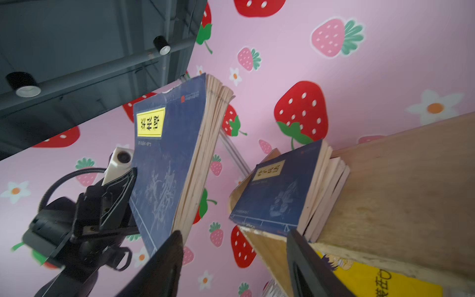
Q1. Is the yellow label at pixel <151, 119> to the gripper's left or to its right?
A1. Left

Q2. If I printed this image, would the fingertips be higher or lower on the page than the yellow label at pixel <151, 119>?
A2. Lower

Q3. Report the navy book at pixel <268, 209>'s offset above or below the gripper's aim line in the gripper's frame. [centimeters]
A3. 10.1 cm down

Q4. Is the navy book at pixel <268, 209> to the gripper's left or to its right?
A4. Right

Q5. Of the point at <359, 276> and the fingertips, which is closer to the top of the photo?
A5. The fingertips

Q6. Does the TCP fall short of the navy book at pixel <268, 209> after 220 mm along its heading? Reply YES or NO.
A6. NO

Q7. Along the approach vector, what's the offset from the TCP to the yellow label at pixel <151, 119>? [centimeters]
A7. Approx. 13.7 cm

